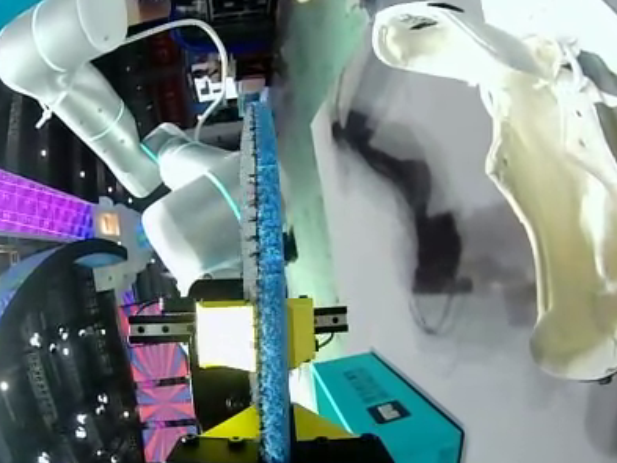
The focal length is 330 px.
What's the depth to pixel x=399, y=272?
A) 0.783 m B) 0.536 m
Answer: B
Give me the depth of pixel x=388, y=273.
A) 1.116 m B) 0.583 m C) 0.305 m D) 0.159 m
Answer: B
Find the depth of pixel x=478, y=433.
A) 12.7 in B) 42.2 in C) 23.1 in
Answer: A
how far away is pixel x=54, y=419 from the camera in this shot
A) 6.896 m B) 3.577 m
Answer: B
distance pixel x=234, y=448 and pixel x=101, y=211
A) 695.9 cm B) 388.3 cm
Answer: A
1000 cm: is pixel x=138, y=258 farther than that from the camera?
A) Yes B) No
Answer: B
